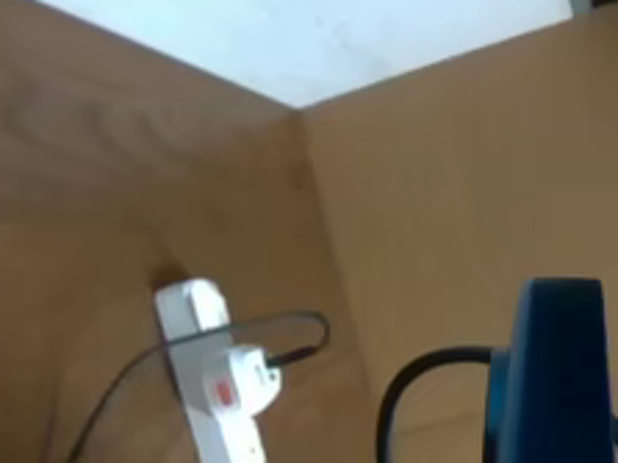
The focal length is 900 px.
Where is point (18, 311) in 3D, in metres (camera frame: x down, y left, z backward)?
(0.046, 0.159, -0.569)

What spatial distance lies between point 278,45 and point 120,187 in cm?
25.4

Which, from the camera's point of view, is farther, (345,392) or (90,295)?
(345,392)

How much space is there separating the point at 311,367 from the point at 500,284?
0.248m

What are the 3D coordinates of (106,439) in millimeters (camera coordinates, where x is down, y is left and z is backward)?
(130, 120, -606)

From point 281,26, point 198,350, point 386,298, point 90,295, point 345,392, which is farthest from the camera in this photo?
point 386,298

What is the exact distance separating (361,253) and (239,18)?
0.385 meters

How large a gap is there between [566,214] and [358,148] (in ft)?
0.866

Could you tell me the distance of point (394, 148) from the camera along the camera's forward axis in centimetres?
108.9

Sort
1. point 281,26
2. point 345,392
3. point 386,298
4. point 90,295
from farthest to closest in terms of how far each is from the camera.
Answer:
point 386,298
point 345,392
point 281,26
point 90,295

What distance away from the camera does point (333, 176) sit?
111.6 centimetres

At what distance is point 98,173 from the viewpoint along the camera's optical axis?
2.272ft

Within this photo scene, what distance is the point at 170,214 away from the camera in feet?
2.530

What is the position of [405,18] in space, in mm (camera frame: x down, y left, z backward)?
(-207, -95, -881)

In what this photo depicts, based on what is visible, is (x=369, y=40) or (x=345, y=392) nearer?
(x=369, y=40)

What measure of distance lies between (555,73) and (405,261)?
0.283 m

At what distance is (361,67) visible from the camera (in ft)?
3.372

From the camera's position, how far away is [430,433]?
42.05 inches

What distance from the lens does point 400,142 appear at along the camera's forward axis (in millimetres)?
1086

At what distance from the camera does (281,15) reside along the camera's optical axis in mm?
809

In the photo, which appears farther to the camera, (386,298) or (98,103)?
(386,298)

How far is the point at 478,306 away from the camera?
3.428 ft

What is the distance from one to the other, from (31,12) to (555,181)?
0.576 m
